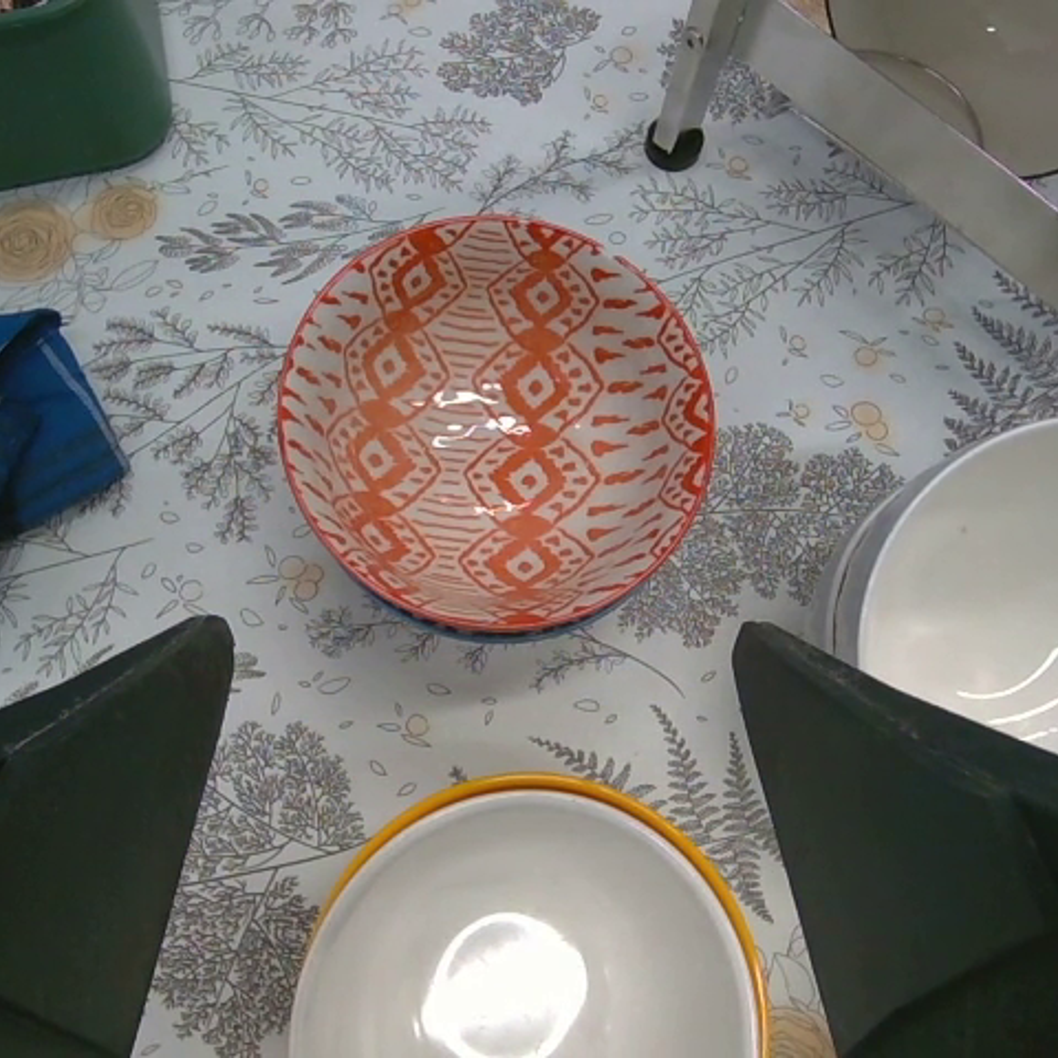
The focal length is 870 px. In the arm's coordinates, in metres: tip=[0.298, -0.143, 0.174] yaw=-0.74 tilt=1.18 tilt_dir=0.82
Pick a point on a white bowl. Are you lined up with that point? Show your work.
White bowl: at (530, 915)
Going straight down, the gripper lands at: (474, 725)
Offset right in the picture ≈ 0.016 m
Offset up in the picture ≈ -0.058 m
Picture right, in the arm's axes = (cos(yaw), sin(yaw)) = (cos(-0.74), sin(-0.74)) = (0.738, -0.674)
Picture up, in the arm's axes = (-sin(yaw), cos(yaw)) = (0.674, 0.738)
Move = offset right * picture right + offset up * picture up = 0.016 * (0.738, -0.674) + (-0.058) * (0.674, 0.738) = (-0.027, -0.054) m
Target = tip + move = (0.298, -0.143) + (-0.027, -0.054) = (0.271, -0.197) m
Length of the move = sqrt((-0.027)^2 + (-0.054)^2) = 0.060 m
Lined up (within 0.02 m)? 0.060 >= 0.02, so no
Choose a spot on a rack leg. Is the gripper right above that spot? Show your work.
Rack leg: at (715, 38)
Going straight down, the gripper lands at: (474, 725)
Offset right in the picture ≈ 0.079 m
Offset up in the picture ≈ 0.222 m
Picture right, in the arm's axes = (cos(yaw), sin(yaw)) = (cos(-0.74), sin(-0.74)) = (0.738, -0.674)
Picture up, in the arm's axes = (-sin(yaw), cos(yaw)) = (0.674, 0.738)
Move = offset right * picture right + offset up * picture up = 0.079 * (0.738, -0.674) + 0.222 * (0.674, 0.738) = (0.208, 0.111) m
Target = tip + move = (0.298, -0.143) + (0.208, 0.111) = (0.506, -0.032) m
Length of the move = sqrt(0.208^2 + 0.111^2) = 0.236 m
Lined up (within 0.02 m)? 0.236 >= 0.02, so no
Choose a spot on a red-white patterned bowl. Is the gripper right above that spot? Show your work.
Red-white patterned bowl: at (494, 413)
Going straight down, the gripper lands at: (474, 725)
Offset right in the picture ≈ 0.005 m
Offset up in the picture ≈ 0.094 m
Picture right, in the arm's axes = (cos(yaw), sin(yaw)) = (cos(-0.74), sin(-0.74)) = (0.738, -0.674)
Picture up, in the arm's axes = (-sin(yaw), cos(yaw)) = (0.674, 0.738)
Move = offset right * picture right + offset up * picture up = 0.005 * (0.738, -0.674) + 0.094 * (0.674, 0.738) = (0.067, 0.066) m
Target = tip + move = (0.298, -0.143) + (0.067, 0.066) = (0.365, -0.077) m
Length of the move = sqrt(0.067^2 + 0.066^2) = 0.094 m
Lined up (within 0.02 m)? 0.094 >= 0.02, so no
